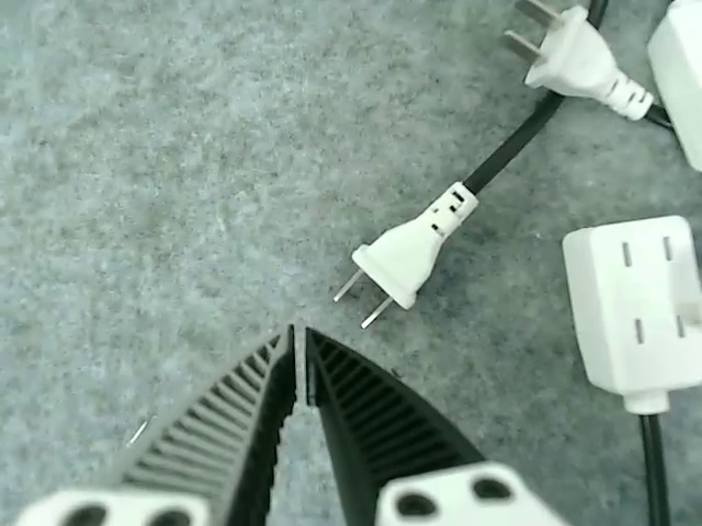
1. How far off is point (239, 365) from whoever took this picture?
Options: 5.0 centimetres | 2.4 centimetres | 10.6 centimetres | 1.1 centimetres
10.6 centimetres
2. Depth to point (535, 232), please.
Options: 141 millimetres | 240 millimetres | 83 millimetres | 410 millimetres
141 millimetres
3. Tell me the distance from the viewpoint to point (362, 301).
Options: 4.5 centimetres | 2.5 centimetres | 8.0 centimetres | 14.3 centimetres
14.3 centimetres
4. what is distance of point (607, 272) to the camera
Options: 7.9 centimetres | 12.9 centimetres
12.9 centimetres
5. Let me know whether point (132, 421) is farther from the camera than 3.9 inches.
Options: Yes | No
Yes
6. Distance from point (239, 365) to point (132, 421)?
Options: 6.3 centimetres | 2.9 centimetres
6.3 centimetres
